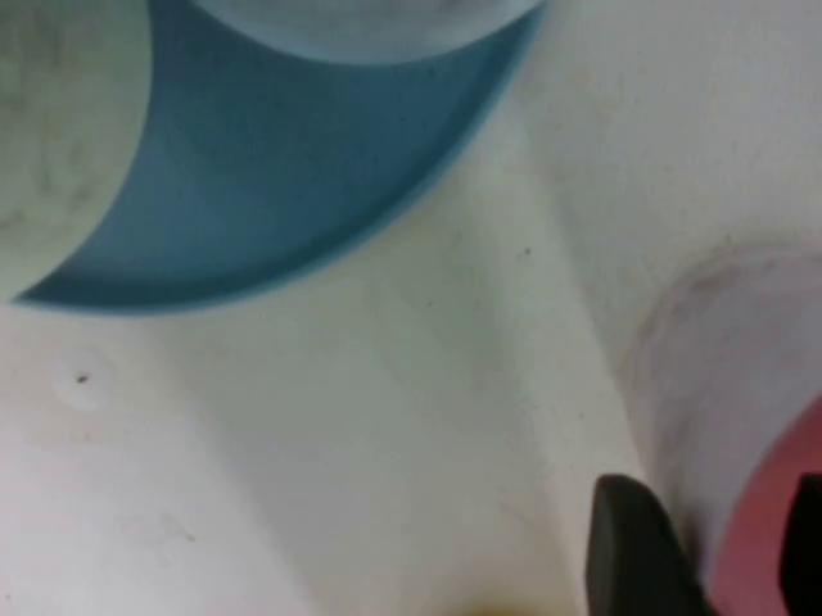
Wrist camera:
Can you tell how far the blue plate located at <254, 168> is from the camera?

7.1 in

